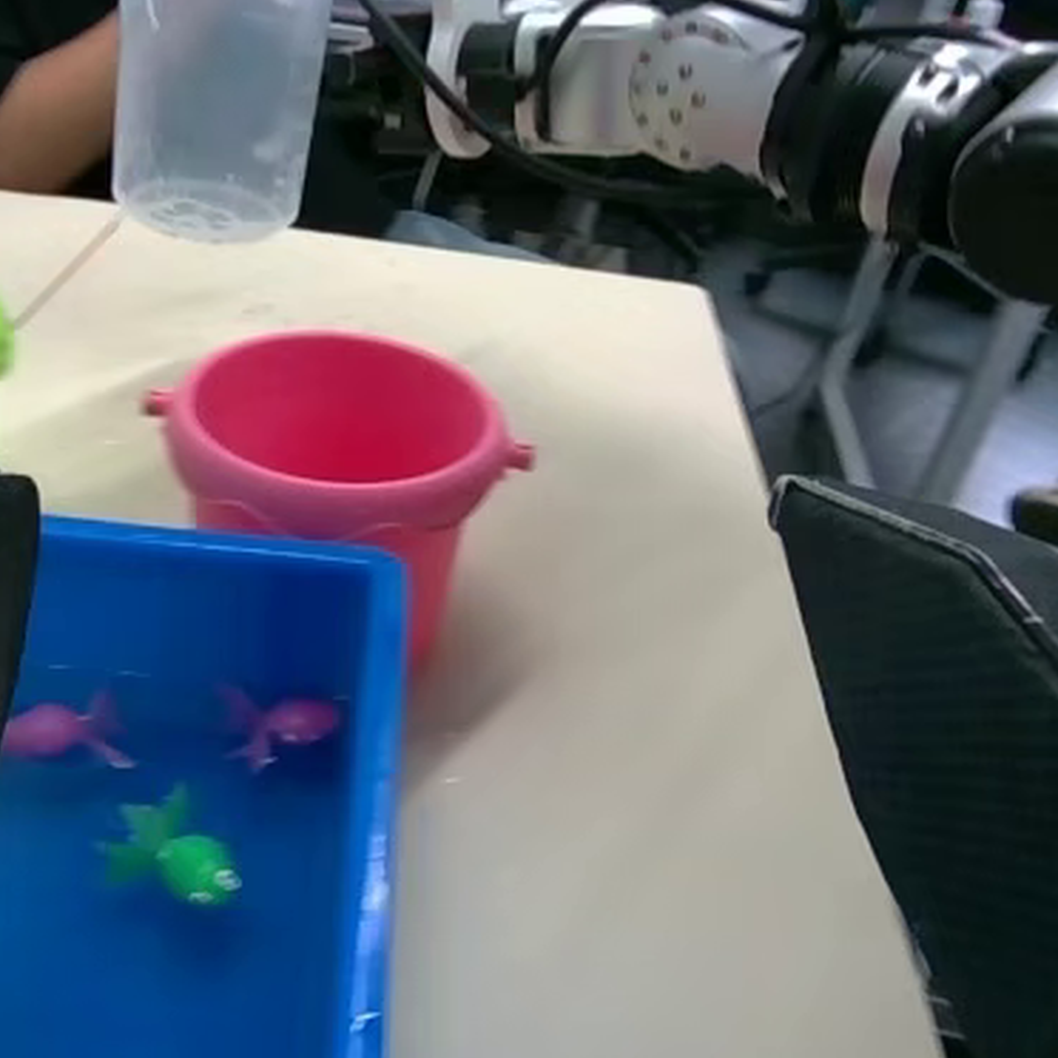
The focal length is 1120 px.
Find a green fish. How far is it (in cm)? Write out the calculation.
Pixel: (197, 874)
Edge pixels: (113, 882), (209, 839)
Apparent size = √((209 − 113)² + (882 − 839)²) = 105 px
Physical size ≈ 2.7 cm
Distance from the camera = focal length × physical size ÷ apparent size = 1120 × 2.7 ÷ 105 = 28.8 cm
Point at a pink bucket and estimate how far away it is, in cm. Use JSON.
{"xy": [294, 408], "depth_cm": 43.6}
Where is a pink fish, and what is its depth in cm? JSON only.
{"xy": [46, 732], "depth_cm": 33.1}
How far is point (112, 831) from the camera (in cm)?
30.6
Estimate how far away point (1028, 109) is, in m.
0.345
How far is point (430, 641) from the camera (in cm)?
39.3
